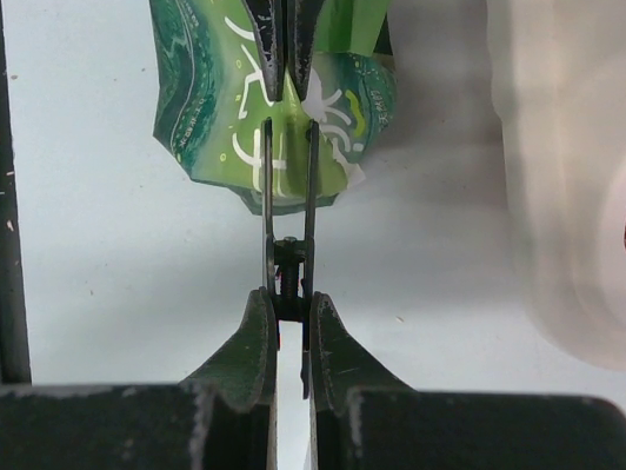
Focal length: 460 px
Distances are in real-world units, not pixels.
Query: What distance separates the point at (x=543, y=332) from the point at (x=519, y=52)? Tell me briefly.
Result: Straight line: 14.1 cm.
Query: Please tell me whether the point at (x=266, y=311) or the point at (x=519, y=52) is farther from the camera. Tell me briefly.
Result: The point at (x=519, y=52), it's more distant.
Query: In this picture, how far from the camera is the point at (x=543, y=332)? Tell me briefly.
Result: Approximately 24.1 cm.
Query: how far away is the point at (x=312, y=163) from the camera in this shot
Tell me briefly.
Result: Maybe 15.7 cm.
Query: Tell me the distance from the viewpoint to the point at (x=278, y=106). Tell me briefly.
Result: About 16.8 cm from the camera.
